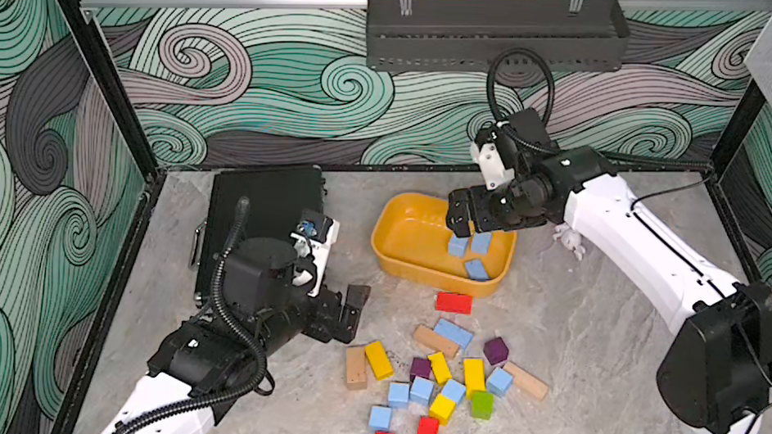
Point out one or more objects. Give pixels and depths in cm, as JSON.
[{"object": "blue long block", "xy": [453, 332], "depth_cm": 98.0}, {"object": "blue cube", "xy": [500, 381], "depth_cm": 90.8}, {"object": "natural wood block", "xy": [357, 360], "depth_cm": 93.4}, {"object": "yellow long block", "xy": [474, 374], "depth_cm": 93.3}, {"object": "purple cube", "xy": [495, 350], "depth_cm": 94.8}, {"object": "green cube", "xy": [481, 405], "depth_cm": 91.1}]
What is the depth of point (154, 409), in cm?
48.0
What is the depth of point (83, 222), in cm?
103.6
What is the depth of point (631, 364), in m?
0.960
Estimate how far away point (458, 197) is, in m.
0.825
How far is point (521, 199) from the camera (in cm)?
73.8
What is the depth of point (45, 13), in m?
0.931
